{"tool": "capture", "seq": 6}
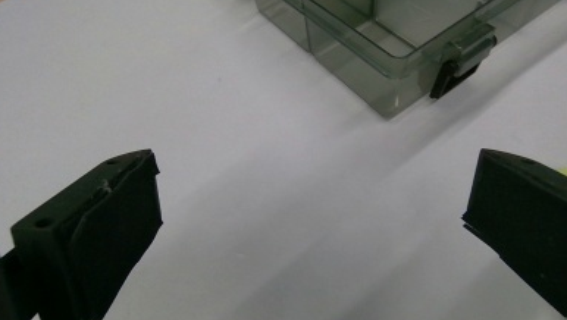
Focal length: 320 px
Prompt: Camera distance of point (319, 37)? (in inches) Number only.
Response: 6.5

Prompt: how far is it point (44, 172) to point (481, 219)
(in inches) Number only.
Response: 8.2

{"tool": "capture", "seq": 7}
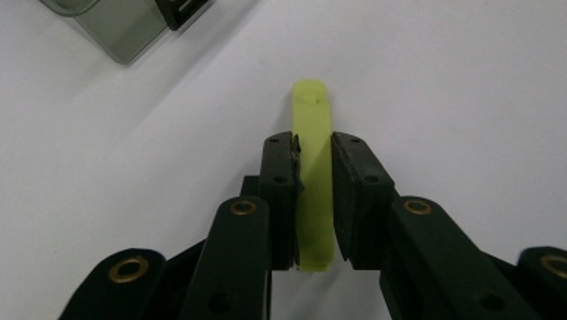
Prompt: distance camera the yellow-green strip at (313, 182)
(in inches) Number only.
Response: 3.7

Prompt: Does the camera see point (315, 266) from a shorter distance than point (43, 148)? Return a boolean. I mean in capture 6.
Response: True

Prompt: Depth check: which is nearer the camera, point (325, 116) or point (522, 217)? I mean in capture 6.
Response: point (522, 217)

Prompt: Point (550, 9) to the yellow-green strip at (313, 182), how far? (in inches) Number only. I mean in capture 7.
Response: 5.3

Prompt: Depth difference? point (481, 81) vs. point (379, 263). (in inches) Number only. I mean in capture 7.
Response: 1.6

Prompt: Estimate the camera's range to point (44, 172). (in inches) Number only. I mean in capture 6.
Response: 7.0

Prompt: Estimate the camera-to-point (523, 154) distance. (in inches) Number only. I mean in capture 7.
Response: 4.5

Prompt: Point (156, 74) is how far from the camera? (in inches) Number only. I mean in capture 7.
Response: 5.2

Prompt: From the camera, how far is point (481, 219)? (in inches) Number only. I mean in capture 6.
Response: 3.3

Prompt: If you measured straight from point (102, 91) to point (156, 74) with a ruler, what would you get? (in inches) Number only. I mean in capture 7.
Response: 0.9

